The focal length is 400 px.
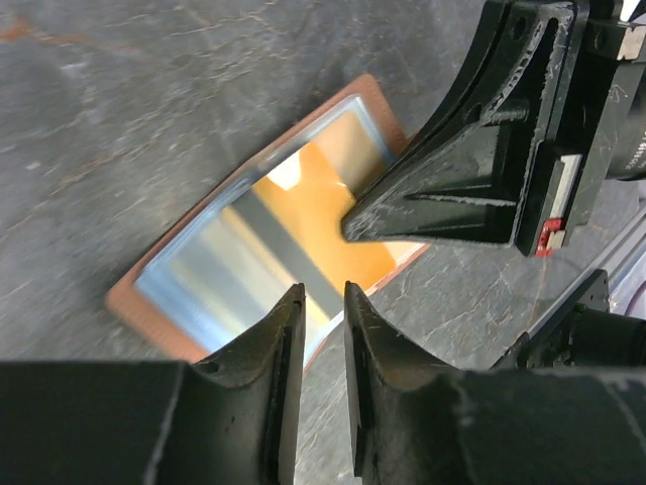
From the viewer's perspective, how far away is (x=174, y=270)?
16.9 centimetres

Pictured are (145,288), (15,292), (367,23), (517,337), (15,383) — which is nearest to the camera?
(15,383)

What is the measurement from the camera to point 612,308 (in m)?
0.50

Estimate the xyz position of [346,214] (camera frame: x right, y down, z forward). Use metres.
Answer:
(0.009, -0.015, 0.201)

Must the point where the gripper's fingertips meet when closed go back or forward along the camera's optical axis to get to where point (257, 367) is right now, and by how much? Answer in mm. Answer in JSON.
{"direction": "back", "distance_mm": 75}

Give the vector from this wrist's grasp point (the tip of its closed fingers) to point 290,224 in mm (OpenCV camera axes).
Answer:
(-17, -29, 43)

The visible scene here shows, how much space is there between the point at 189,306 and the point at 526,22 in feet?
0.57

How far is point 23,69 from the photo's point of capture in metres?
0.14

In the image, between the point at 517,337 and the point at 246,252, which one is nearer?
the point at 246,252

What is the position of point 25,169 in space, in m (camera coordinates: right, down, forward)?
(-0.108, -0.027, 0.140)

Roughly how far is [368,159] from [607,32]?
0.11 m

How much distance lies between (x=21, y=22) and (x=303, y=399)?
8.19 inches

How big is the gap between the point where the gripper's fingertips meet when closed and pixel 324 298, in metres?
0.06

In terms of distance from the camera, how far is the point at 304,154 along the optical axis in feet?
0.62

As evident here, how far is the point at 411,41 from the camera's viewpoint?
25.1 cm

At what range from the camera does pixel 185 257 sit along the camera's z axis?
0.561 ft

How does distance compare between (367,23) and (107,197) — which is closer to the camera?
(107,197)

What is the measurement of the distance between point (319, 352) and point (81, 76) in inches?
6.79

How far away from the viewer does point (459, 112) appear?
0.17 metres

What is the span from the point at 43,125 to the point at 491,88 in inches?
6.62

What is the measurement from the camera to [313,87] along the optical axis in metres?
0.21

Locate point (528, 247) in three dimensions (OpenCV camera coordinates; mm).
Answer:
(89, 1, 177)

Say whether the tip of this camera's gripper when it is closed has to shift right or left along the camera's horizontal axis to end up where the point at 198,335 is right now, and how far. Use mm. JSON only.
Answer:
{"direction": "left", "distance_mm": 57}

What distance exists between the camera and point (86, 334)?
0.510ft

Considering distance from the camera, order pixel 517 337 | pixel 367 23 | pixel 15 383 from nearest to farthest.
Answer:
1. pixel 15 383
2. pixel 367 23
3. pixel 517 337

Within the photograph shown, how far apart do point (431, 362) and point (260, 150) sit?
0.479 ft

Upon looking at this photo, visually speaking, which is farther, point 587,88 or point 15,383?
point 587,88
